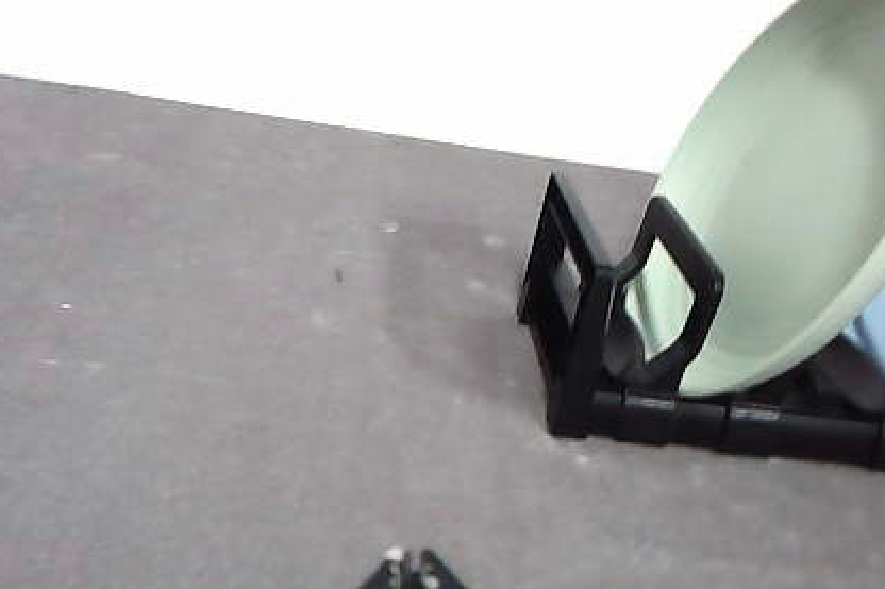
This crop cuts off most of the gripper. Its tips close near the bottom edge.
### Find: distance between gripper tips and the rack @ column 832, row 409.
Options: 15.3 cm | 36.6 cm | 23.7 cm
36.6 cm

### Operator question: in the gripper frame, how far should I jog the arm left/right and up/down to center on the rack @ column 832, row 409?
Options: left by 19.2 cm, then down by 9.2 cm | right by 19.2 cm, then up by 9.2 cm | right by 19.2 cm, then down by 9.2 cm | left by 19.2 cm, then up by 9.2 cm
right by 19.2 cm, then down by 9.2 cm

